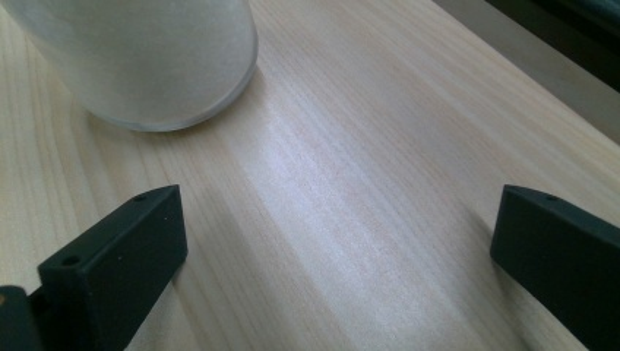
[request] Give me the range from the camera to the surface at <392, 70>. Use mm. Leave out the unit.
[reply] 177
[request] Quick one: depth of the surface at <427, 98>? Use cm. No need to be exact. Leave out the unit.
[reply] 17
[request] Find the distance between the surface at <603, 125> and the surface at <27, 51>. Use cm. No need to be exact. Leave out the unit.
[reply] 31
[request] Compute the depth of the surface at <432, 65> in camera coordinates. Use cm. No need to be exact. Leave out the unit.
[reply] 18
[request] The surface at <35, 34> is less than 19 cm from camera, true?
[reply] Yes.
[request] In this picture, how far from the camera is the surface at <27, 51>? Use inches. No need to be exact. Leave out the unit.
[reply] 7
